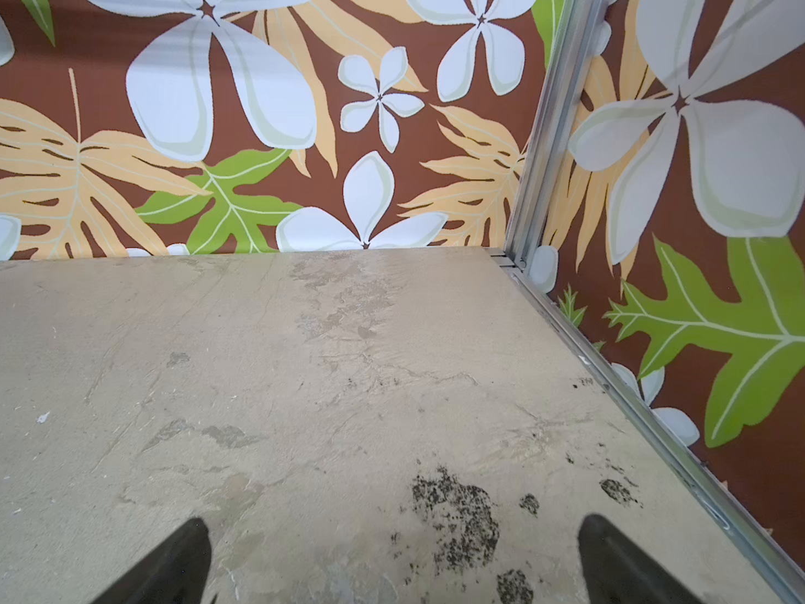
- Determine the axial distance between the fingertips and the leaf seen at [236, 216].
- around 40.3 cm
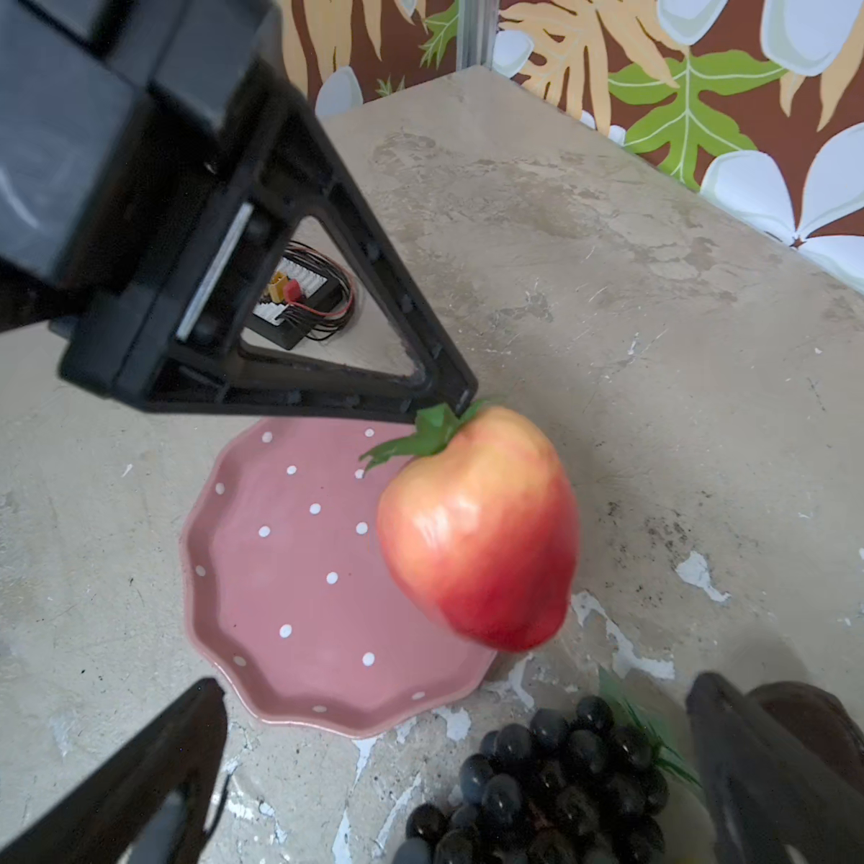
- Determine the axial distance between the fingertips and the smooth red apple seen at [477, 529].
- around 3.6 cm
